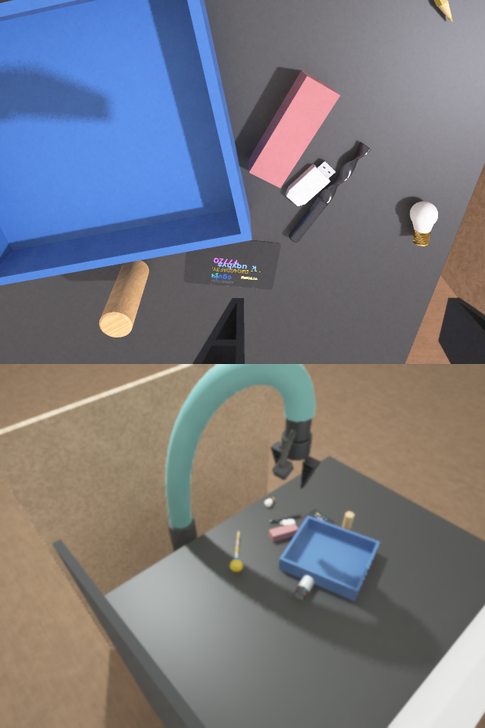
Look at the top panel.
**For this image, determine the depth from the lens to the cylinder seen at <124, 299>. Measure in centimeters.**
Roughly 32.8 centimeters.

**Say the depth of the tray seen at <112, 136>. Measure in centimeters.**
Roughly 32.8 centimeters.

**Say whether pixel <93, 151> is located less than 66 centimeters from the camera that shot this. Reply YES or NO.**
YES.

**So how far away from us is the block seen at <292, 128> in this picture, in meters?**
Roughly 0.305 meters.

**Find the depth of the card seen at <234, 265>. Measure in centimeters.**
Roughly 38.5 centimeters.

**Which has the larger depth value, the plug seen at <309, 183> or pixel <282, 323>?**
Pixel <282, 323>.

